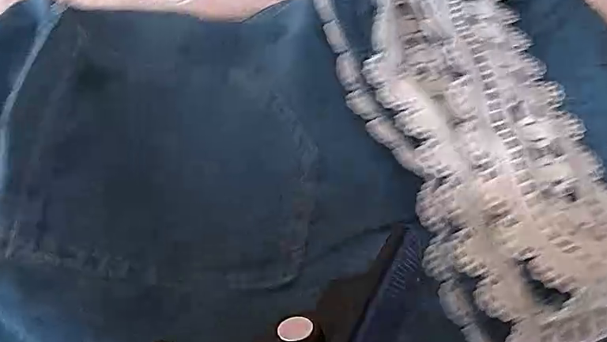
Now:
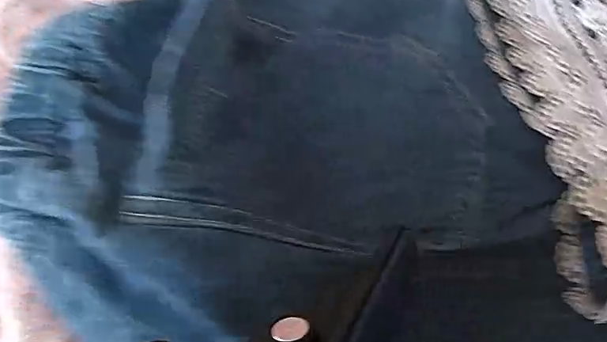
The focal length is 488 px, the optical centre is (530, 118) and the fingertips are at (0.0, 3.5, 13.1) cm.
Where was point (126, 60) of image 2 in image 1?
out of view
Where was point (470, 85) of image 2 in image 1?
[304, 114]
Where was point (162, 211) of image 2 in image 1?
[3, 243]
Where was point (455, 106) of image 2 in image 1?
[288, 136]
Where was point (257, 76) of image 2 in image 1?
[99, 107]
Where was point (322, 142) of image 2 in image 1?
[159, 173]
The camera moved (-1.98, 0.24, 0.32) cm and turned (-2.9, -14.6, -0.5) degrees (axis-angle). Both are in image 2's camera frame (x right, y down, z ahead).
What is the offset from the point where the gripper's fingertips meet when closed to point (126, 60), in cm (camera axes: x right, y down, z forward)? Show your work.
Same point in image 1: out of view, so can't triangulate
Depth by eye ≈ 11.5 cm
Right of the camera ≈ -12.9 cm
Down from the camera ≈ -1.9 cm
Offset = (right, down, depth) − fingertips = (-12.9, -1.9, 11.5) − (0.0, 3.5, 13.1) = (-12.9, -5.4, -1.6) cm
Would the fingertips close on that exact spot? no
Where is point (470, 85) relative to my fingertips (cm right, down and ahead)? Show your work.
Same point in image 1: (304, 114)
Lens distortion: too large to triangulate
Depth by eye ≈ 17.6 cm
Right of the camera = (x − centre x) × depth / focal length = (470 − 530) × 17.6 / 488 = -2.2 cm
Down from the camera = (y − centre y) × depth / focal length = (85 − 118) × 17.6 / 488 = -1.2 cm
Offset = (right, down, depth) − fingertips = (-2.2, -1.2, 17.6) − (0.0, 3.5, 13.1) = (-2.2, -4.7, 4.5) cm
Would the fingertips close on that exact spot? no
